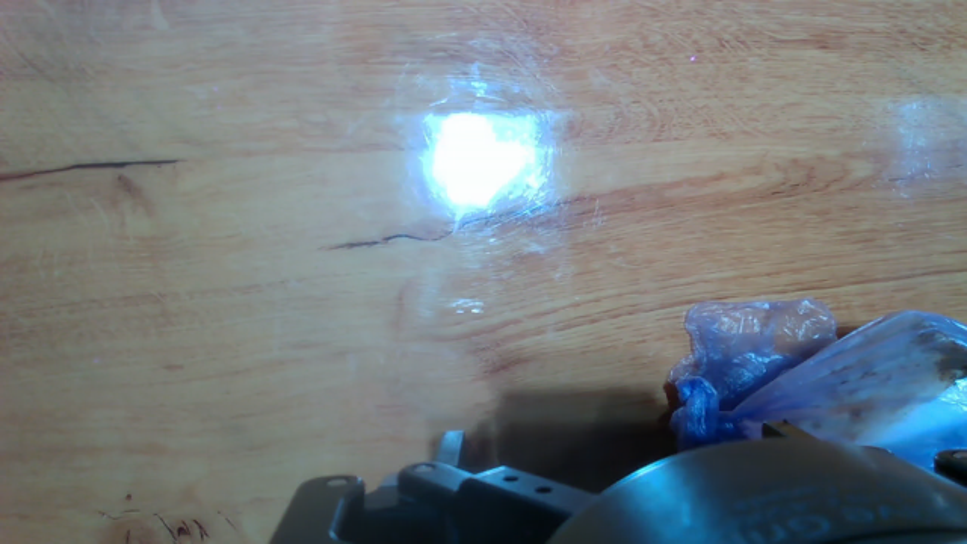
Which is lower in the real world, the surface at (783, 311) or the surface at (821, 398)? the surface at (783, 311)
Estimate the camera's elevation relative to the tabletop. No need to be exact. 424 millimetres
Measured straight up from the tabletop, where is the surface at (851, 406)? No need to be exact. 109 millimetres
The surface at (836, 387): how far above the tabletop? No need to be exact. 93 millimetres
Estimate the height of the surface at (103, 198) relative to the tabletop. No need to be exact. 0 millimetres
